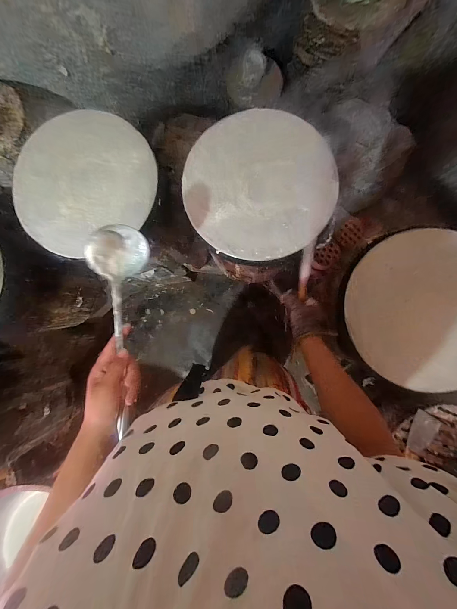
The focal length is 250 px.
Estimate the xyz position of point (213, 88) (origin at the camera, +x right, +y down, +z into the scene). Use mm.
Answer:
(-75, -1059, 1237)

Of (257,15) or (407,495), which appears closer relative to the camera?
(407,495)

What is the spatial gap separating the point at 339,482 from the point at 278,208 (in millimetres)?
569

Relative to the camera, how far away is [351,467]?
9.81 inches

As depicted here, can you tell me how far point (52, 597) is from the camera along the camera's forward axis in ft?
0.583

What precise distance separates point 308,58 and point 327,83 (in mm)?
130

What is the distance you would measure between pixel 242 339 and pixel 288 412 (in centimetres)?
121.8

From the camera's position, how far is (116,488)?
9.56 inches

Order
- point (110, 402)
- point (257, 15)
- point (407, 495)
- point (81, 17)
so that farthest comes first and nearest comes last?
point (257, 15)
point (81, 17)
point (110, 402)
point (407, 495)

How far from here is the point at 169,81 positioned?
3.725 feet

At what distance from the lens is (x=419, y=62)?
1.152 m

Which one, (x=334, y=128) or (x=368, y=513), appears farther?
(x=334, y=128)

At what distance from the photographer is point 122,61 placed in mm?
975

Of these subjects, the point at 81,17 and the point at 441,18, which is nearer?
the point at 81,17

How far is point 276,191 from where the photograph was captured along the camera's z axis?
2.085ft

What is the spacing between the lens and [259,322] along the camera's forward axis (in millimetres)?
1490

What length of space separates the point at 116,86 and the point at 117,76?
0.038 m

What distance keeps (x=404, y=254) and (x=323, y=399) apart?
0.405 m

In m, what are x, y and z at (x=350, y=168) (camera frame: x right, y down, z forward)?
(0.634, -0.706, 1.311)

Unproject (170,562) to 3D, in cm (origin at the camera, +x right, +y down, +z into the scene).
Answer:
(-4.1, 18.3, 17.9)

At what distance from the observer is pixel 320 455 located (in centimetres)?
25.5

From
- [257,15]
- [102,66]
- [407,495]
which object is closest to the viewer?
[407,495]

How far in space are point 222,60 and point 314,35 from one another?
0.405 meters
